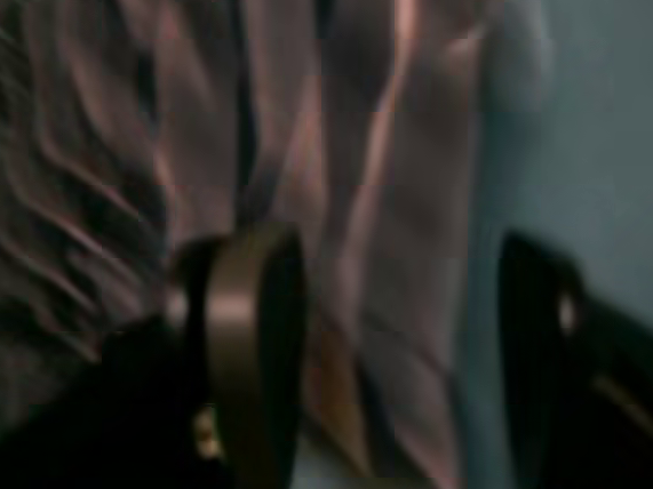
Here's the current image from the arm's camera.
Question: How far into the scene is pixel (485,231), counting from the camera? In centimetres, please. Answer in a sentence.
Answer: Pixel (485,231) has a depth from the camera of 13.9 centimetres.

Question: How far back from the lens is pixel (447,368)? In centimetres, please. Answer in a sentence.
Answer: Pixel (447,368) appears at a camera distance of 14.3 centimetres.

Question: What's the spatial distance between pixel (592,0) and pixel (447,368)? In centimetres, please. Answer in a sentence.
Answer: Pixel (592,0) and pixel (447,368) sit about 8.4 centimetres from each other.

Question: Need depth of pixel (592,0) from the camera. In centimetres, please. Answer in a sentence.
Answer: Pixel (592,0) lies at roughly 12.5 centimetres from the camera.

Question: camera to pixel (360,87) longer than camera to pixel (416,368)?
Answer: yes

